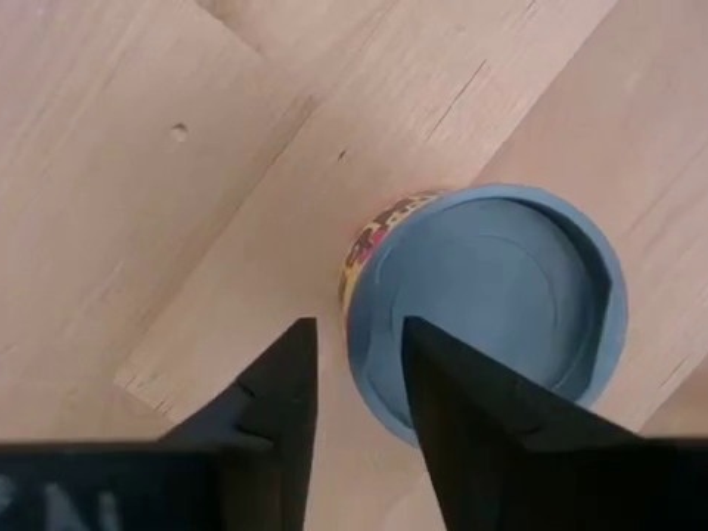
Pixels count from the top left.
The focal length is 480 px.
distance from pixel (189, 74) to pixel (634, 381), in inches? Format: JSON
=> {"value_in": 6.3}
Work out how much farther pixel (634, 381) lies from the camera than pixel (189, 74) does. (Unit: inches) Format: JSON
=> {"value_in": 1.3}
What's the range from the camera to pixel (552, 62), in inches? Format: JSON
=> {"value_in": 5.4}
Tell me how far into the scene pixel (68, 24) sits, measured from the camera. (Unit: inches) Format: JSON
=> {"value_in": 4.6}
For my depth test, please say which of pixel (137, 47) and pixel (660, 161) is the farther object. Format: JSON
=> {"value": "pixel (660, 161)"}
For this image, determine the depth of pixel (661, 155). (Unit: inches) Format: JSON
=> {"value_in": 5.8}
